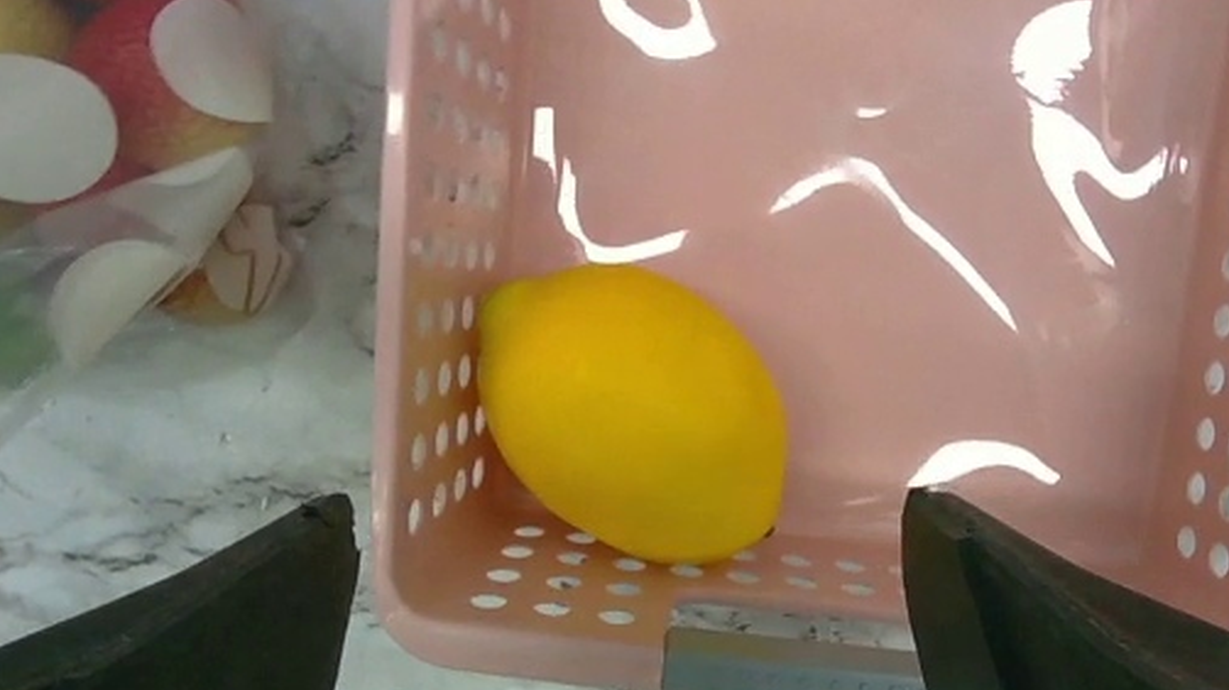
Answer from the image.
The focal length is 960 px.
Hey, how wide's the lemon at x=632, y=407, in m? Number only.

0.071

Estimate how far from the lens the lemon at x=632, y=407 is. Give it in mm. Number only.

217

